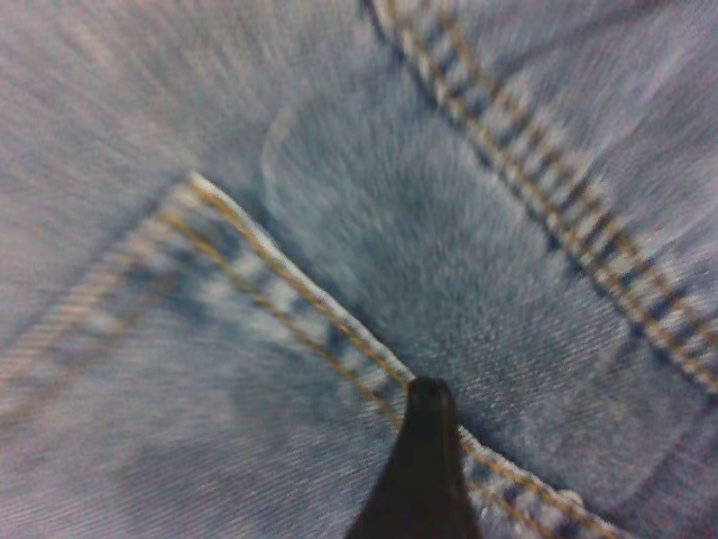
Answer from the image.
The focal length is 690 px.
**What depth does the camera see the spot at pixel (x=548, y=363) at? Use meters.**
Roughly 0.142m from the viewpoint.

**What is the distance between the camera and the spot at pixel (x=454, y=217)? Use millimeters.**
138mm from the camera.

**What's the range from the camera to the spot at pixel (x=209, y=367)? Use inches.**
5.8in, roughly.

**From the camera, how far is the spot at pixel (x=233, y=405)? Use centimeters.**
I'd say 14.7cm.

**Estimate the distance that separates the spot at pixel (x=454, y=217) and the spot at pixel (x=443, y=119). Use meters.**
approx 0.020m

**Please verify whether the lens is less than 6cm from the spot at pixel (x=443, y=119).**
no

